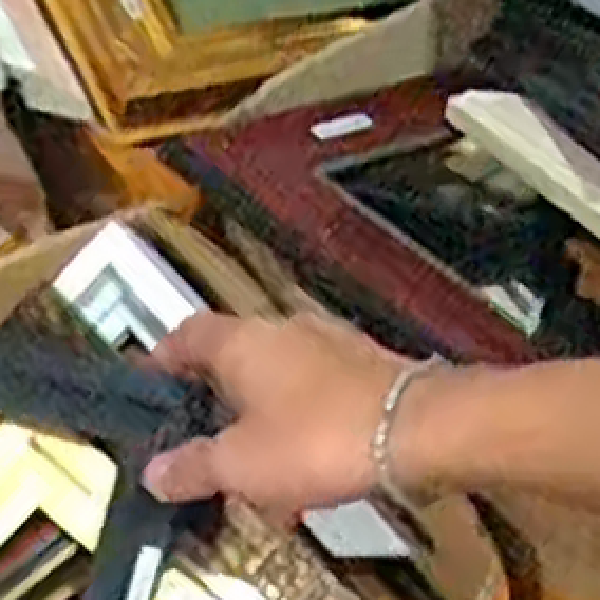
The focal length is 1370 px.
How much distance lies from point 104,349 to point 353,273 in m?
0.133

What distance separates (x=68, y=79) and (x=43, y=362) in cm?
15.7

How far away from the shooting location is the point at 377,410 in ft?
1.380

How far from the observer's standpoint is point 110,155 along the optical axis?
2.168ft

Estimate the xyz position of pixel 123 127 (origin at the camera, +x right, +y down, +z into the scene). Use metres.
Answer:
(-0.083, -0.081, 0.659)

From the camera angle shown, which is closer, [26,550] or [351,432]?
[351,432]

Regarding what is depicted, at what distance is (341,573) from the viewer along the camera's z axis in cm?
55.2

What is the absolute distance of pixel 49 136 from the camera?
26.30 inches

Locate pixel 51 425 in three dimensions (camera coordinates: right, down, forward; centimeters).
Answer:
(-10.1, 5.2, 57.0)

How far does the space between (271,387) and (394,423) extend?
47mm

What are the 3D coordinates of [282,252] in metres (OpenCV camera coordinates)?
(-0.007, -0.019, 0.542)

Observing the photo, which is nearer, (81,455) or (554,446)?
(554,446)

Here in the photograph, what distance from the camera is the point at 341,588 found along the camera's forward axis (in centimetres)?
55.1

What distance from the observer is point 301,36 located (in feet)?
2.155

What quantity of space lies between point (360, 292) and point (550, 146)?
11.0 centimetres

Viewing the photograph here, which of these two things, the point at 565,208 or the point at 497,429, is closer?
the point at 497,429

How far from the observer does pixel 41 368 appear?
0.581 metres

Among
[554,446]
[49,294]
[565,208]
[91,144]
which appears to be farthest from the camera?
[91,144]

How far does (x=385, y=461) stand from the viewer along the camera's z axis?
0.418 m

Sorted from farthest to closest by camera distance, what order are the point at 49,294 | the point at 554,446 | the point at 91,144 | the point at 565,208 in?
the point at 91,144
the point at 49,294
the point at 565,208
the point at 554,446

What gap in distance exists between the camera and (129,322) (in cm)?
61.7

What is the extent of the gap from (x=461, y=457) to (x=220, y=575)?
179 millimetres

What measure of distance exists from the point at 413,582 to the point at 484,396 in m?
0.175
